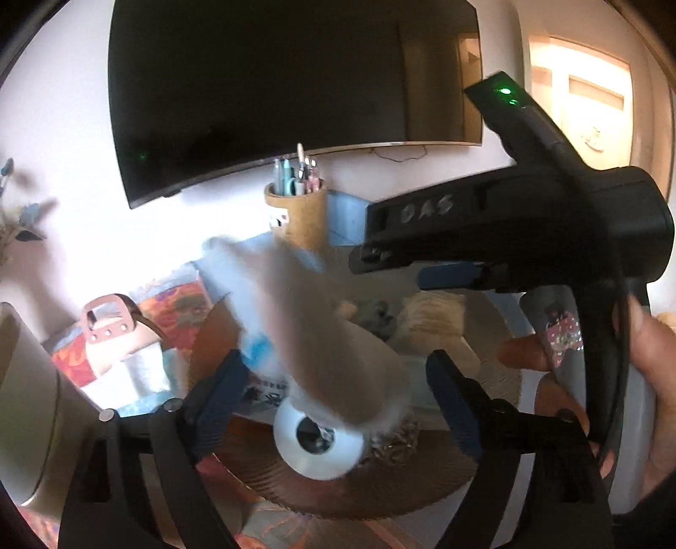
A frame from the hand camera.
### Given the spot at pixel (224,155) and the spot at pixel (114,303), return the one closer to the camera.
spot at pixel (114,303)

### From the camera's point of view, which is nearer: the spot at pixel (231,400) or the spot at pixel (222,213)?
spot at pixel (231,400)

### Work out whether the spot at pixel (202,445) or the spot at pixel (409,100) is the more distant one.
spot at pixel (409,100)

